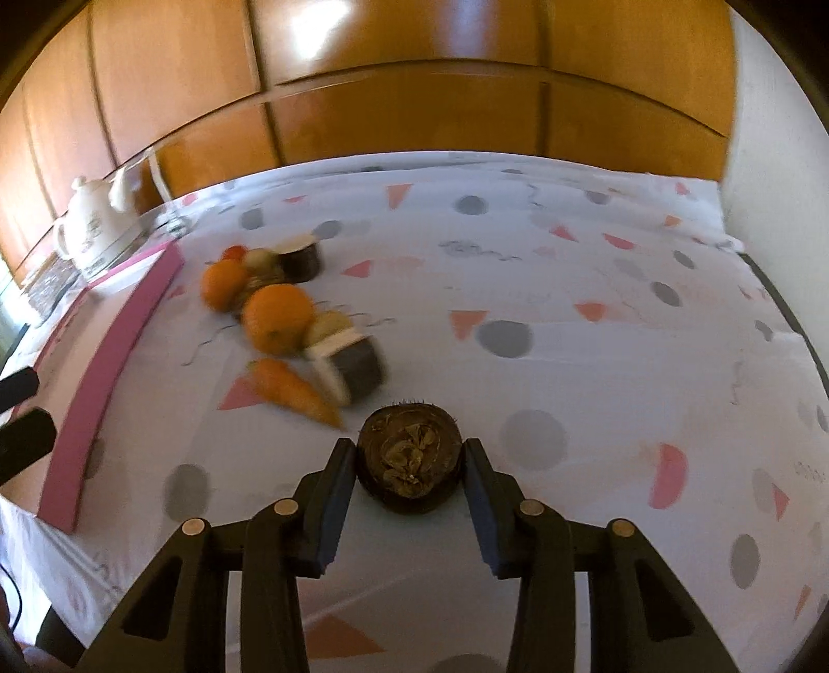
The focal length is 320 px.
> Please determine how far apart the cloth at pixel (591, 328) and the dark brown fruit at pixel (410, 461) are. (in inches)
5.6 in.
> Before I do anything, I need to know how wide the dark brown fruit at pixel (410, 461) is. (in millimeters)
35 mm.
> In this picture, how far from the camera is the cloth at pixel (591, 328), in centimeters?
17.1 cm.
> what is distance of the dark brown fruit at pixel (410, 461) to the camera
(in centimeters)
10.1 cm.
